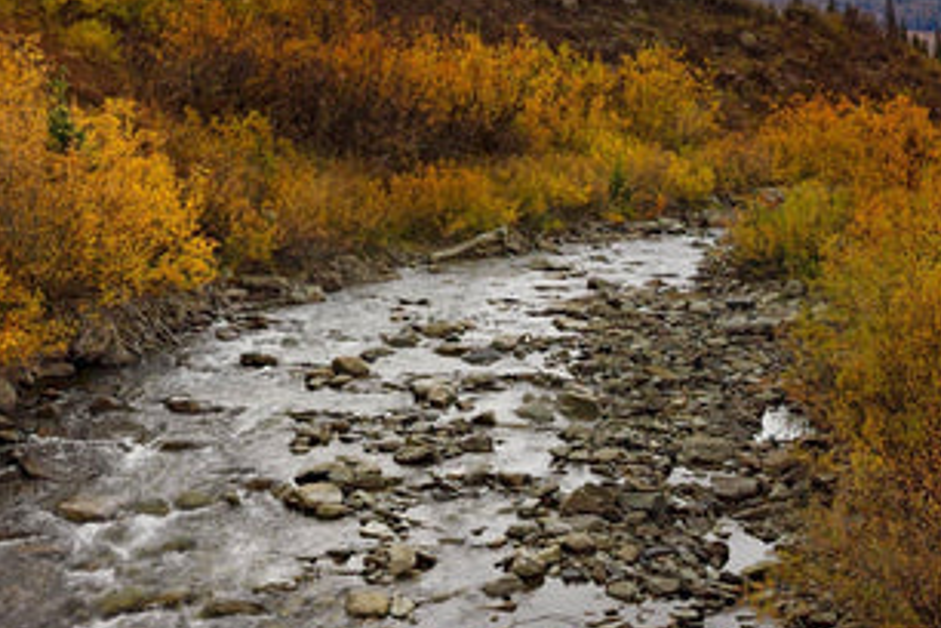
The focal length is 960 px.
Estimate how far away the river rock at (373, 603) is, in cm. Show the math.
Opposite edges: (344, 604), (396, 602)
Physical size ≈ 32.4 cm
Apparent size = √((396 - 344)² + (604 - 602)²) = 52 px
Depth = focal length × physical size / apparent size = 960 × 32.4 / 52 = 598.2 cm
